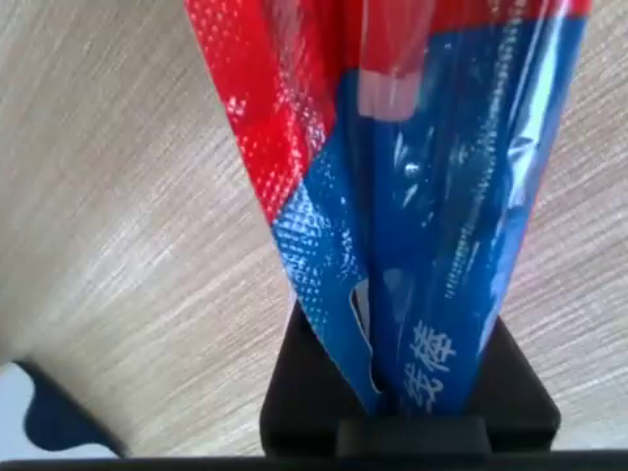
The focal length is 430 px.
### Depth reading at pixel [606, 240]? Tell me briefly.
The estimated depth of pixel [606, 240] from the camera is 16 centimetres.

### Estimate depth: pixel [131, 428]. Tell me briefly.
Pixel [131, 428] sits 29 centimetres from the camera.

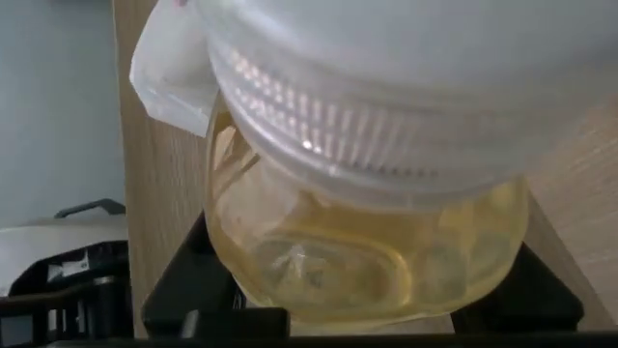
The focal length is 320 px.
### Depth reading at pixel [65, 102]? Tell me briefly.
The estimated depth of pixel [65, 102] from the camera is 128 centimetres.

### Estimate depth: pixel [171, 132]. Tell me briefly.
Pixel [171, 132] sits 39 centimetres from the camera.

